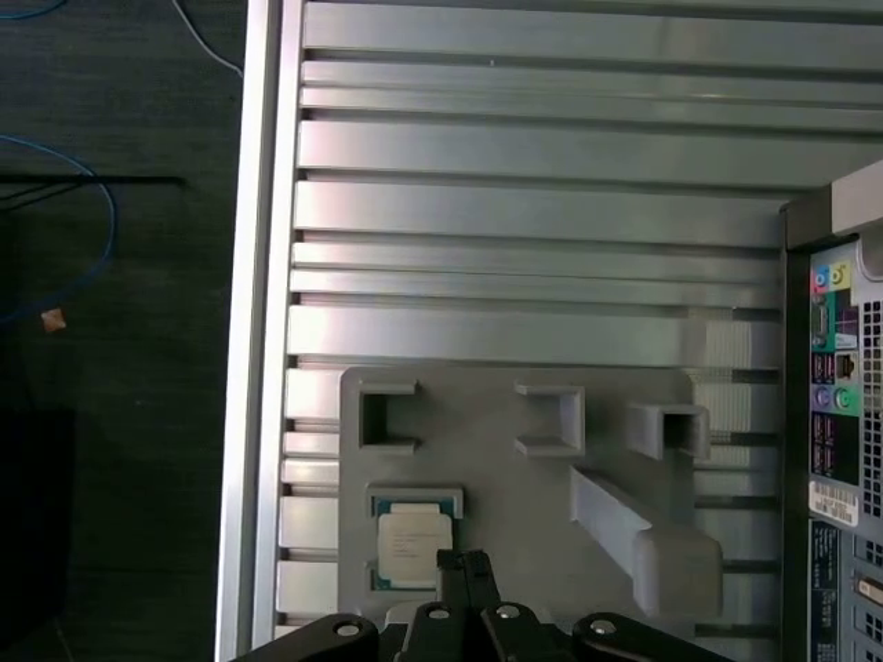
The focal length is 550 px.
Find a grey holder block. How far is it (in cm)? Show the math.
Location: (660, 428)
Opposite edges: (627, 431), (708, 431)
Apparent size = 708 - 627 = 81 px
Real size: about 4.7 cm
Distance from the camera = focal length * real size / apparent size = 550 * 4.7 / 81 = 31.9 cm
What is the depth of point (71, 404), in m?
1.19
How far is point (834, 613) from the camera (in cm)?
31.8
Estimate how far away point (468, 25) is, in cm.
35.1
